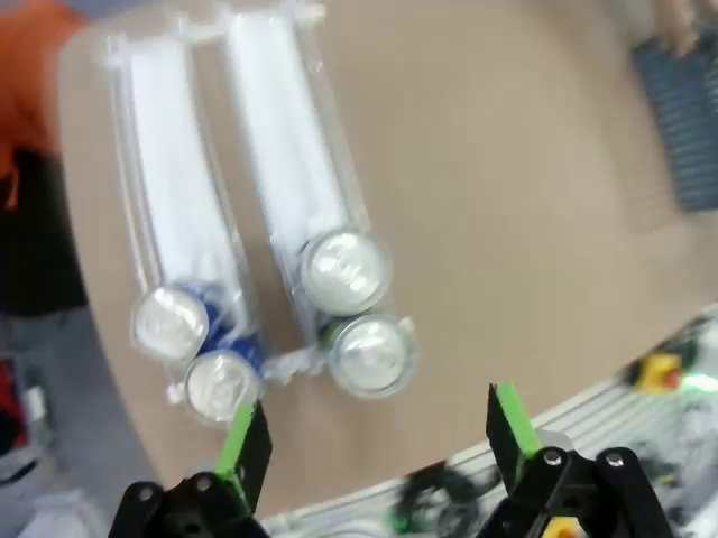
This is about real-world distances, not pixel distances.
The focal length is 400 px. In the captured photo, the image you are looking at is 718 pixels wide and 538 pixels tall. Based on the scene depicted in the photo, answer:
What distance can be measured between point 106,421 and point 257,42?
4.469 ft

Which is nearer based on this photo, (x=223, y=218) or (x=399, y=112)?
(x=223, y=218)

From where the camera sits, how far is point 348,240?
24.7 cm

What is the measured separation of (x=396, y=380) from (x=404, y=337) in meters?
0.03

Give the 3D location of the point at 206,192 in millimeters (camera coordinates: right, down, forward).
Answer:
(-153, -94, 361)

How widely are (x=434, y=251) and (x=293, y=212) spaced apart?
15.0cm

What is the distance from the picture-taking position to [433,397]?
420 millimetres

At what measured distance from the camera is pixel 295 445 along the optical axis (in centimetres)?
39.2

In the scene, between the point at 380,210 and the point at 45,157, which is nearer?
the point at 380,210

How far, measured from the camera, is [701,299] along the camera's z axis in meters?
0.52

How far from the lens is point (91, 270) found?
1.125 feet

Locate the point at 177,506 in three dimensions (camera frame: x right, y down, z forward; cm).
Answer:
(-4.5, 5.1, 7.9)

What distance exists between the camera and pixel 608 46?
1.582ft

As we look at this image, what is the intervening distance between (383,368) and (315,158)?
9.04 inches

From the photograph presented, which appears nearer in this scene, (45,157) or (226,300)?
(226,300)

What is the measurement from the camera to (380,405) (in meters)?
0.41

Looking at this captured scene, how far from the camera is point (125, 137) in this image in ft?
1.12
